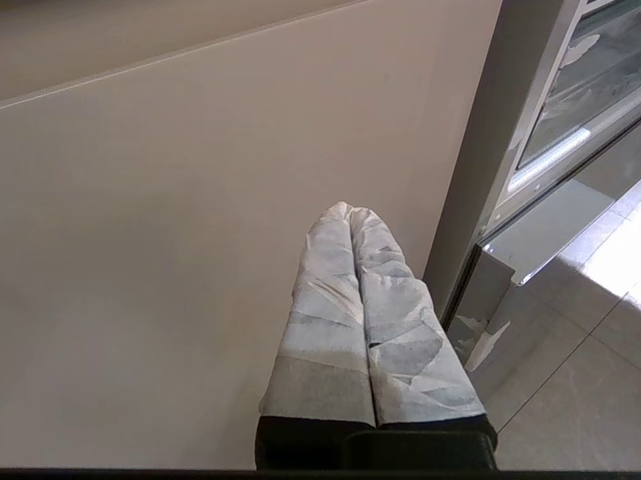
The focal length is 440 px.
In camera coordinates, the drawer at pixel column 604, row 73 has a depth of 50 centimeters.
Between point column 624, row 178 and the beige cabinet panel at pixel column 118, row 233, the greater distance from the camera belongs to point column 624, row 178.
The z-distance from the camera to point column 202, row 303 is 28 centimeters.
